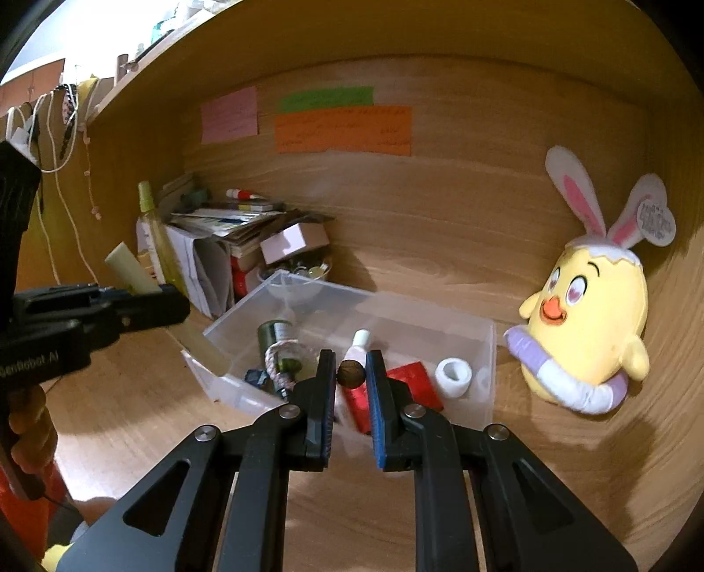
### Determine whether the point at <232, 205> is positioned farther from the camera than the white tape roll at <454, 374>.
Yes.

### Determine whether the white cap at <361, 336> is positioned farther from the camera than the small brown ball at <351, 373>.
Yes.

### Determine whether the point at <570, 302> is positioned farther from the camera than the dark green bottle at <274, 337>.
No.

